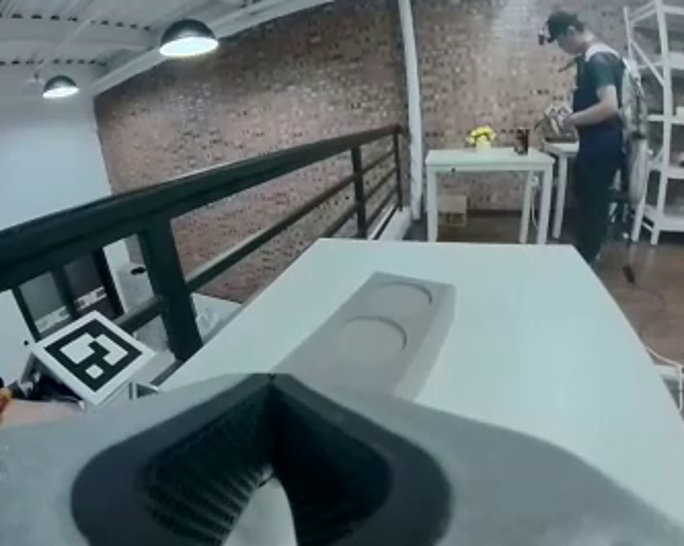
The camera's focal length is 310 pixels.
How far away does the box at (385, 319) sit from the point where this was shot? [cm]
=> 37.3 cm
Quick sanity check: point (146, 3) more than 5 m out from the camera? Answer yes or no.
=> no
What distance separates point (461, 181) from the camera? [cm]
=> 309.9 cm
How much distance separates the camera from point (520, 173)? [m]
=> 2.865 m
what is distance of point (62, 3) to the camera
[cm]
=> 166.2 cm
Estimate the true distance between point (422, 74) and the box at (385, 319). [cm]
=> 316.5 cm
